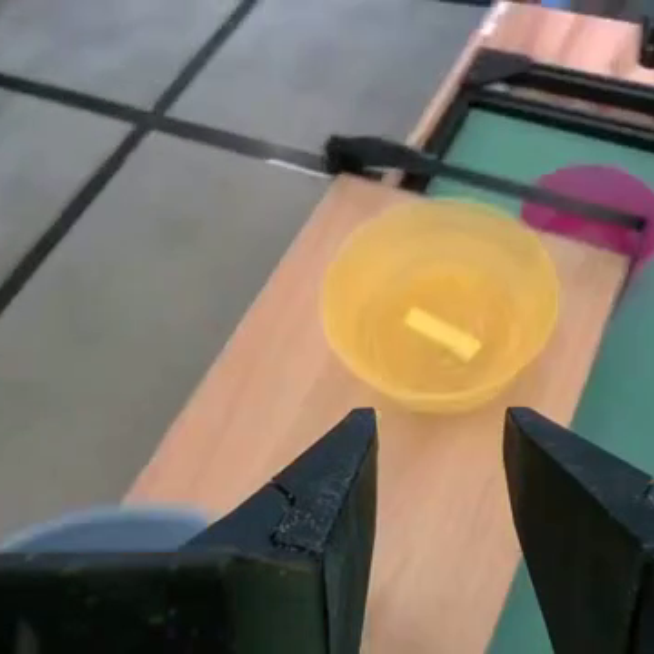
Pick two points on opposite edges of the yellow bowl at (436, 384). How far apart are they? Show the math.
Actual size ≈ 11.4 cm
Edges: (362, 226), (517, 372)
Size in the image = √((517 − 362)² + (372 − 226)²) = 213 px
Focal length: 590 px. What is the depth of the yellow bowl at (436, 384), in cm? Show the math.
Depth = focal length × actual size ÷ size in the image = 590 × 11.4 ÷ 213 = 31.6 cm
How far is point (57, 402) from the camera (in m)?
1.46
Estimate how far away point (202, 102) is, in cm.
195.7
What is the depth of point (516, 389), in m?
0.31
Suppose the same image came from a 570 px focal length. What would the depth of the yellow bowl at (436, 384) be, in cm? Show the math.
Depth = focal length × actual size ÷ size in the image = 570 × 11.4 ÷ 213 = 30.5 cm
